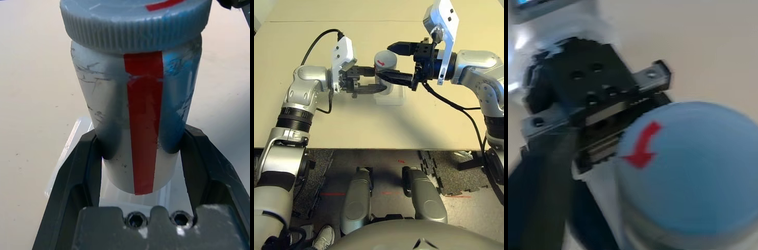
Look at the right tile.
> Point x=644, y=194 and point x=743, y=100: how much farther off is the second one? Give it in metres. Round it. Tell me briefly.
Close to 0.27 m.
> In this picture, how far from the camera is the red arrow at x=642, y=146? Give it in metres. Round it. Tell me briefly.
Looks like 0.13 m.
> Please compare point x=716, y=119 and point x=559, y=187 and say which is nearer to the camera. Tell me briefly.
Going with point x=559, y=187.
> How far would I have to move to get from point x=597, y=149 to the red arrow at x=642, y=146 in a straight line? Give it in metres. Round it. Answer in a sentence.
That's roughly 0.08 m.
> How far back from the lens is point x=648, y=171? Give it in metres. Round it. Tell me briefly.
0.12 m or so.
